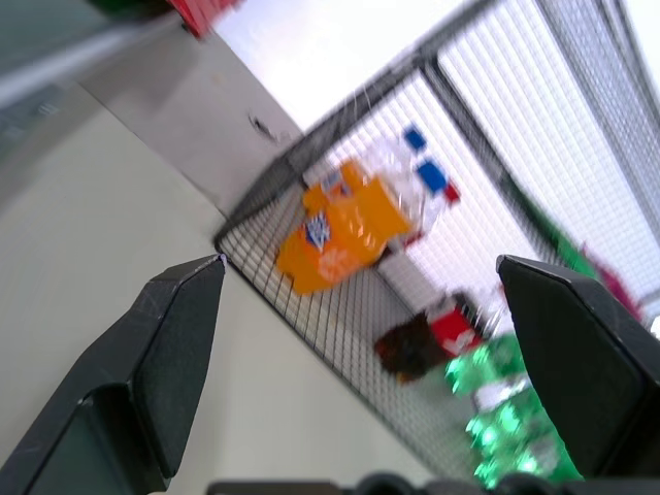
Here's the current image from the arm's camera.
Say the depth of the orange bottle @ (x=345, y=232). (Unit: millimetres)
about 338 millimetres
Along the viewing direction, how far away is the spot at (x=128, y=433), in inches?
about 2.5 inches
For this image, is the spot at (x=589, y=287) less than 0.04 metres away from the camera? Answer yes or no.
no
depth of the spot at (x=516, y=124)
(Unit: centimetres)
about 62.0 centimetres
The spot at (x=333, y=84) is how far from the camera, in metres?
about 0.664 metres
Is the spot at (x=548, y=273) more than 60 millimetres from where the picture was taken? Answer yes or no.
yes
